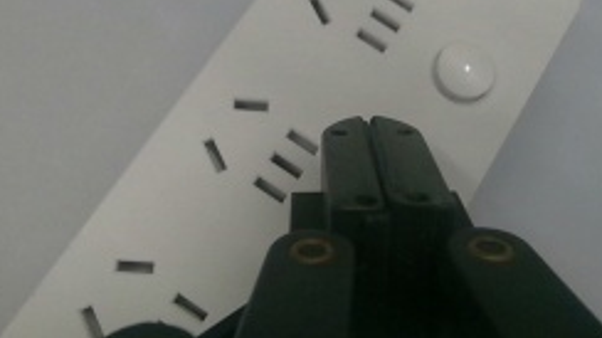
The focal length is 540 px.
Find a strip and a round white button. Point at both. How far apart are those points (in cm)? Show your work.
Strip: pixel (280, 117), depth: about 12.1 cm
Round white button: pixel (465, 70), depth: about 12.5 cm
Gap across the image: about 4.4 cm
Depth gap = 12.5 - 12.1 = 0.4 cm
Total distance = sqrt(gap across the image^2 + depth gap^2) = sqrt(4.4^2 + 0.4^2) = 4.4 cm
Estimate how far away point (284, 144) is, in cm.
11.9
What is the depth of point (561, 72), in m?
0.16
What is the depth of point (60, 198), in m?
0.14
